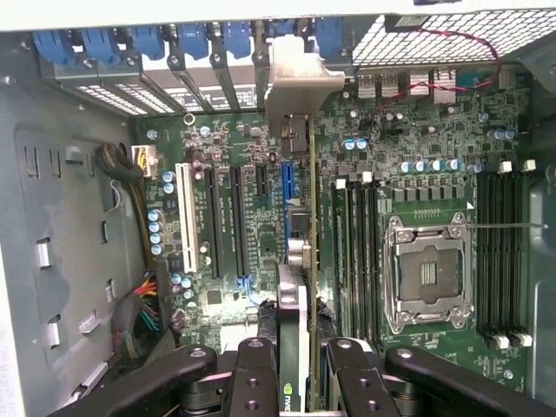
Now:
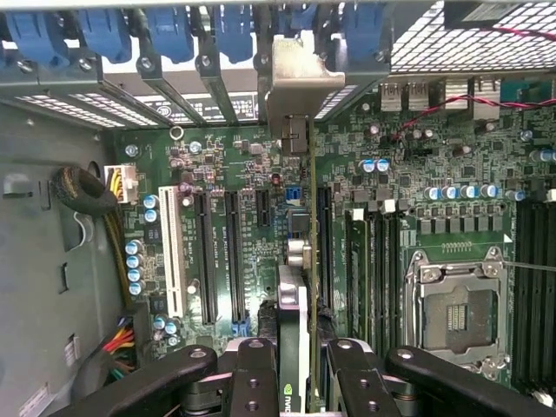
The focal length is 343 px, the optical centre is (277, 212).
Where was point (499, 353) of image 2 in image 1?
[465, 303]
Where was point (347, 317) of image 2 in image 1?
[334, 273]
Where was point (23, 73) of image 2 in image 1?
[86, 68]
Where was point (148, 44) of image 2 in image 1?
[174, 46]
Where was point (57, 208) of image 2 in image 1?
[98, 177]
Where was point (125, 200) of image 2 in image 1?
[148, 174]
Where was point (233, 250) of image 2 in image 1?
[237, 217]
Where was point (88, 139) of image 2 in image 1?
[118, 124]
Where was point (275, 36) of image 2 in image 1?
[268, 39]
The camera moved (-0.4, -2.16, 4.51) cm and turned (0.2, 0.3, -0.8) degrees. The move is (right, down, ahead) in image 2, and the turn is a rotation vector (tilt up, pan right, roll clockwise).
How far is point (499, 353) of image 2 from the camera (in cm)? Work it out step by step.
In image 1: (465, 303)
Lens distortion: small
Without the rotation = (465, 303) rotated by (-0.2, -0.3, 0.8) degrees = (462, 307)
Disparity in y = 307 - 353 = -46 px
Pixels from centre = 307 - 212 = 95 px
Depth = (focal length * move down - pixels from centre * move ahead) / disparity = (343 * (-2.16) - 95 * 4.51) / (-46) = (-740.88 - 428.45) / (-46) = -1169.33 / (-46) = 25.4 cm
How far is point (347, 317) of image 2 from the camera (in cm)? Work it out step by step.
In image 1: (334, 273)
Lens distortion: small
Without the rotation = (334, 273) rotated by (-0.2, -0.3, 0.8) degrees = (331, 275)
Disparity in y = 275 - 317 = -42 px
Pixels from centre = 275 - 212 = 63 px
Depth = (focal length * move down - pixels from centre * move ahead) / disparity = (343 * (-2.16) - 63 * 4.51) / (-42) = (-740.88 - 284.13) / (-42) = -1025.01 / (-42) = 24.4 cm
